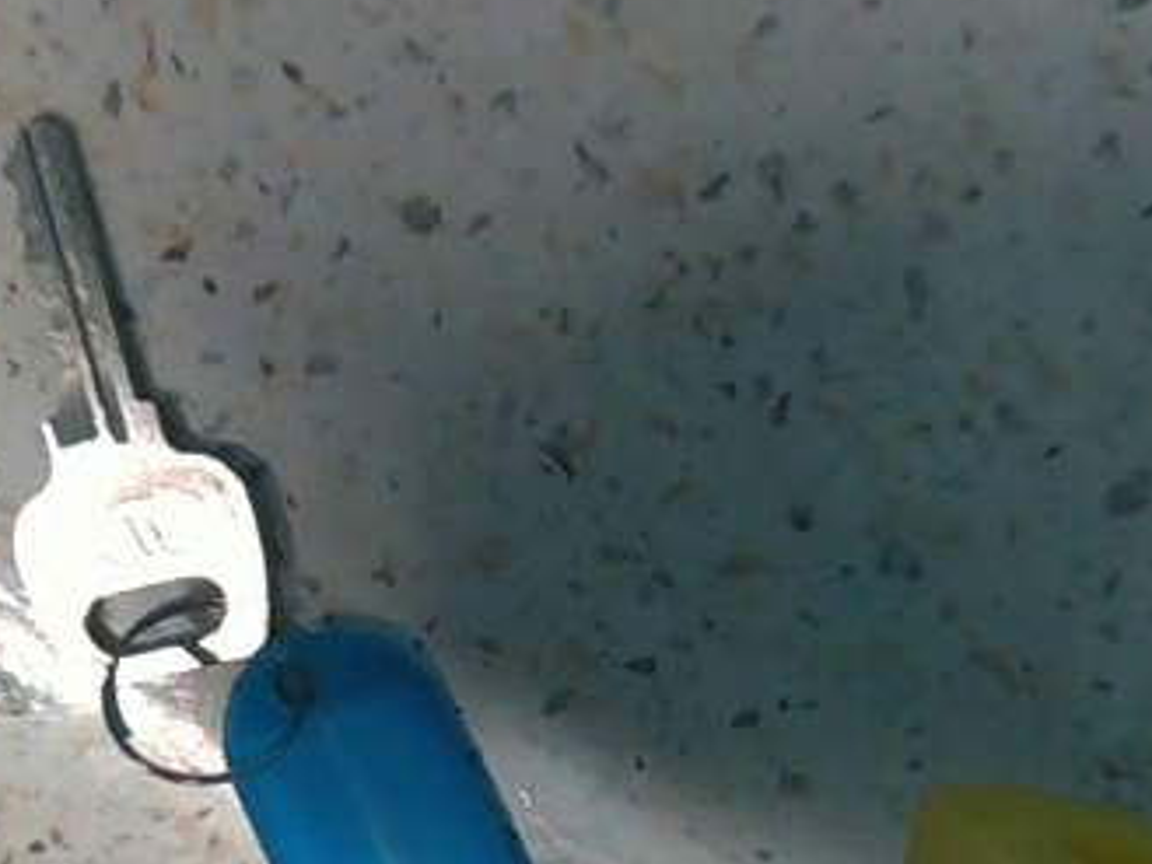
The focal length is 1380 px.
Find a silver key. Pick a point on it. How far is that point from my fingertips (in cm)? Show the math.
Where the fingertips would meet: at (424, 858), depth ≈ 9.3 cm
Silver key: at (138, 526), depth ≈ 12.7 cm
Forward = object depth - fingertip depth = 12.7 - 9.3 = 3.4 cm
Right of the fingertips ≈ -2.6 cm
Down from the fingertips ≈ -1.8 cm
Straight-line distance = √(forward² + right² + down²) = √(3.4² + (-2.6)² + (-1.8)²) = 4.6 cm
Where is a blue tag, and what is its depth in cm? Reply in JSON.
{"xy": [393, 851], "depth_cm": 11.9}
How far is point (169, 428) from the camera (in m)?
0.127
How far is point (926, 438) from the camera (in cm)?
11.2
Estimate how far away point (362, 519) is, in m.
0.123
